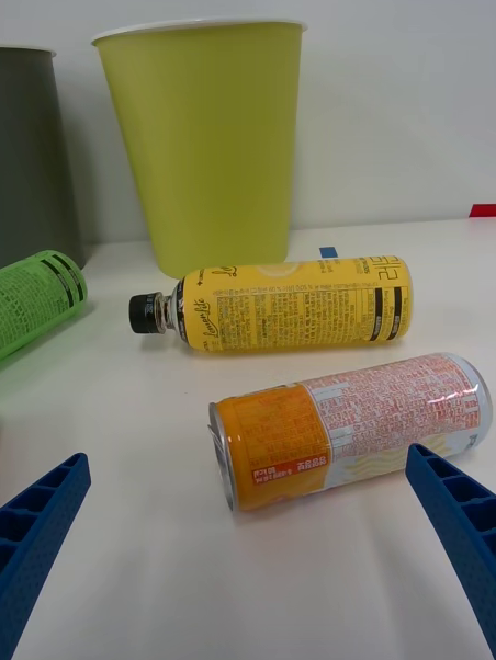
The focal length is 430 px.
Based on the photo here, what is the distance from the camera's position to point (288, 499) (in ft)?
0.652

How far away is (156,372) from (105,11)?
42.5 centimetres

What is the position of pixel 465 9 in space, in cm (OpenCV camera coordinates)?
(24.6, -36.3, 48.8)

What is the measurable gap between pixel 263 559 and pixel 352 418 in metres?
0.074

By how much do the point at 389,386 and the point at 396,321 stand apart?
4.44 inches

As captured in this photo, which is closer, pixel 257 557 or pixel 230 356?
pixel 257 557

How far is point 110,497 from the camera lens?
0.735 ft

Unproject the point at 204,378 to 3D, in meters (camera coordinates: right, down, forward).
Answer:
(-0.031, 0.035, 0.311)

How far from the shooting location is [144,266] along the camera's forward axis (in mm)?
521

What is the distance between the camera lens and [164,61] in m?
0.350

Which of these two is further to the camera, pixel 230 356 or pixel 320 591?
pixel 230 356

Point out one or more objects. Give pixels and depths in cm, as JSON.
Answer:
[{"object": "green-labelled bottle", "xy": [25, 302], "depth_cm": 34.5}, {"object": "yellow bottle", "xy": [290, 304], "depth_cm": 30.1}, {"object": "gray bin", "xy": [25, 150], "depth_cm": 42.9}, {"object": "light green bin", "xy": [205, 139], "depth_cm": 38.9}]

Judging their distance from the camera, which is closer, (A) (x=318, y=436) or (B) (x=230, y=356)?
(A) (x=318, y=436)

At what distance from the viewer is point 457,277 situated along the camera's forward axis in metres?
0.434

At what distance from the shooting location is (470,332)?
0.341 meters

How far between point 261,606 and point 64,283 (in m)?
0.306

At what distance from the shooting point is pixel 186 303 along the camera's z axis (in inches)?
12.09

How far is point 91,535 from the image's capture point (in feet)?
0.671
